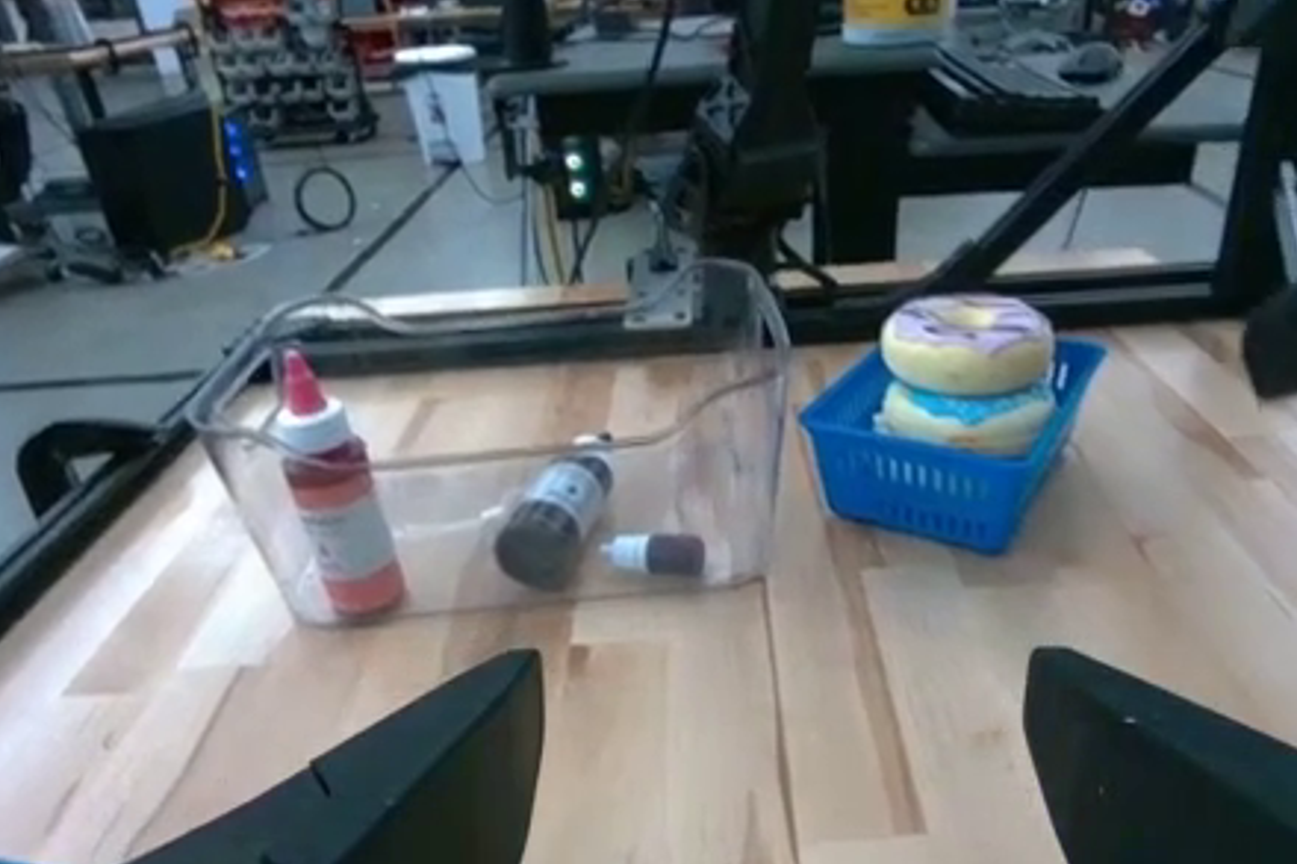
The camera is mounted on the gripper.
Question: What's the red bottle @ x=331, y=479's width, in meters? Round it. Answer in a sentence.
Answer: Measured across, the red bottle @ x=331, y=479 comes to 0.03 m.

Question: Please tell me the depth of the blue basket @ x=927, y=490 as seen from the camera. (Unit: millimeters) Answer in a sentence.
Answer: In camera coordinates, the blue basket @ x=927, y=490 has a depth of 444 mm.

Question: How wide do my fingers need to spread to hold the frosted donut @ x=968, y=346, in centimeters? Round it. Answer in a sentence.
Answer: From the image, the width of the frosted donut @ x=968, y=346 is estimated at 8 cm.

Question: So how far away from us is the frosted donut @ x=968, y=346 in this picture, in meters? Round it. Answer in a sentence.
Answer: The z-distance from the camera to the frosted donut @ x=968, y=346 is 0.44 m.

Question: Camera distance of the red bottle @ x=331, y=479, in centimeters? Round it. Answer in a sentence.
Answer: The red bottle @ x=331, y=479 appears at a camera distance of 40 cm.

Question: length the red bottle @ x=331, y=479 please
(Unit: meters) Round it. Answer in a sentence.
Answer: The span of the red bottle @ x=331, y=479 along its longest direction is 0.12 m.

